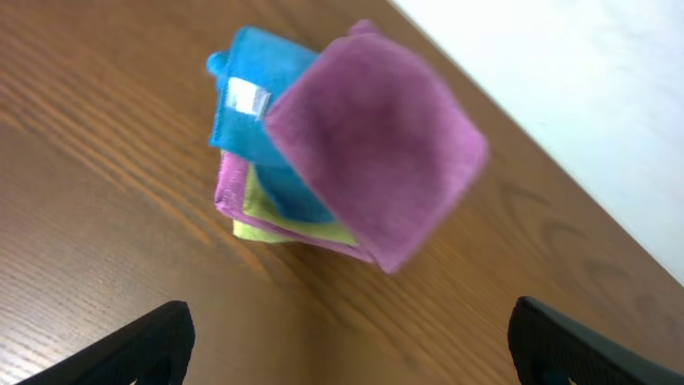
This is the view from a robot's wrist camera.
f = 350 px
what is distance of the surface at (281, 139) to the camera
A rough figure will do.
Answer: 8 in.
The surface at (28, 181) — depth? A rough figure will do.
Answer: 10 in.
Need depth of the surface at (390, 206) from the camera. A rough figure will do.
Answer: 10 in.
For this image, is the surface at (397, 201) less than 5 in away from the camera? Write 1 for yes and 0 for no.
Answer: 0
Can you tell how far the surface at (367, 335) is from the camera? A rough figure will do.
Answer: 13 in.
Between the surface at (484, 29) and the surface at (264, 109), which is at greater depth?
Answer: The surface at (484, 29).
